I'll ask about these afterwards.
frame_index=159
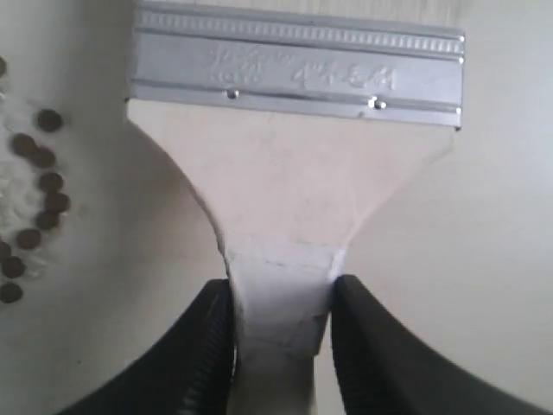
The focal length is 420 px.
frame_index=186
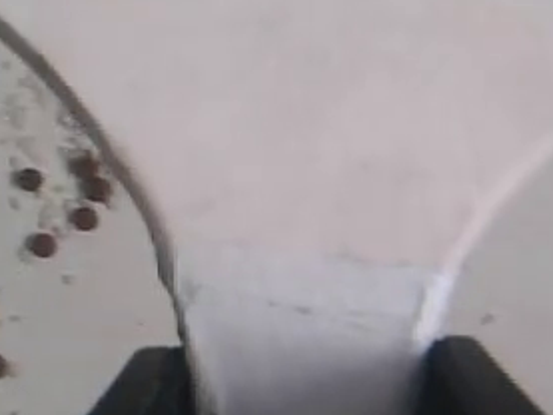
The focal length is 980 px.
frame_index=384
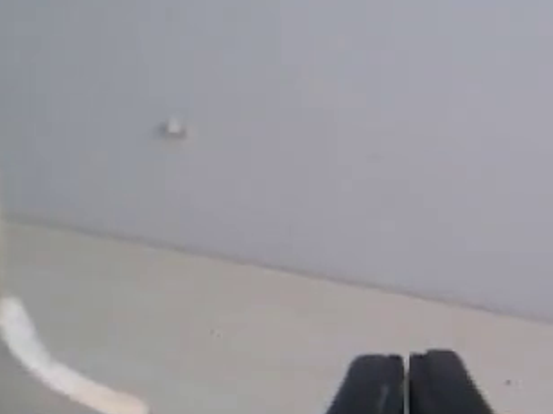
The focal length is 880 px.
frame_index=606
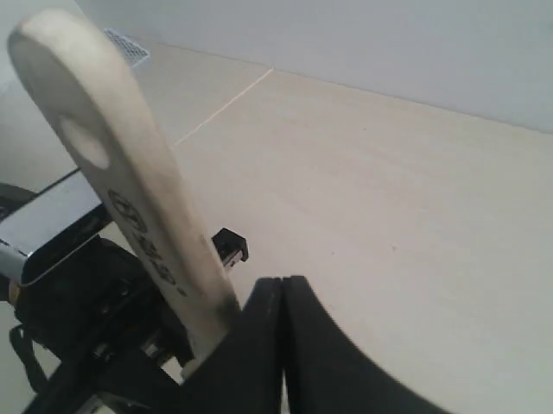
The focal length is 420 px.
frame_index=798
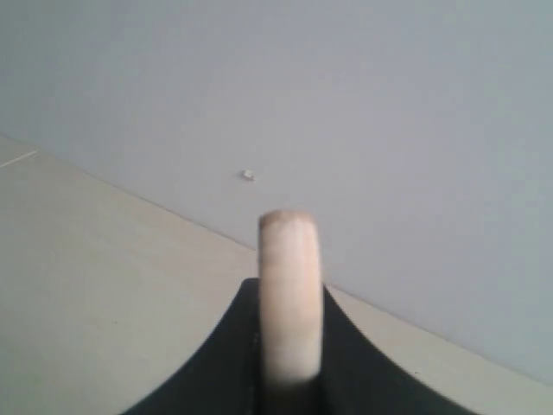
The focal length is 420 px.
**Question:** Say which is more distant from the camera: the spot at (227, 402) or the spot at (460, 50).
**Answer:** It's the spot at (460, 50).

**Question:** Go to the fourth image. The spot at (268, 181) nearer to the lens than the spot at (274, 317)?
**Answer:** No

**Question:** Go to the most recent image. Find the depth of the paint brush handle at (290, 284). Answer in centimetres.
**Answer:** Roughly 8 centimetres from the viewpoint.

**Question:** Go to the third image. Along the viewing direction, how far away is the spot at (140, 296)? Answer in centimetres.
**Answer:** Approximately 75 centimetres.

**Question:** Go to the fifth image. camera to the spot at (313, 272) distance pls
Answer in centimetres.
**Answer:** Roughly 8 centimetres.

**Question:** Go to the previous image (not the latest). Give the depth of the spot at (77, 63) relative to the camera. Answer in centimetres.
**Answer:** Looks like 7 centimetres.

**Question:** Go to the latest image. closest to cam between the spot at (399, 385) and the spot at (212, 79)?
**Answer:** The spot at (399, 385) is closer to the camera.

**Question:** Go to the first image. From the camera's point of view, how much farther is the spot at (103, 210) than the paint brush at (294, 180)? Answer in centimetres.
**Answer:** My estimate is 7 centimetres.

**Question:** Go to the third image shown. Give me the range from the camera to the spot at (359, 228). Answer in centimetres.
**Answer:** The spot at (359, 228) sits about 67 centimetres away.

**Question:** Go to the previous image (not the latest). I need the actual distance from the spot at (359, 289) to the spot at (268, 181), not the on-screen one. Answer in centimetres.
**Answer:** Just about 22 centimetres.

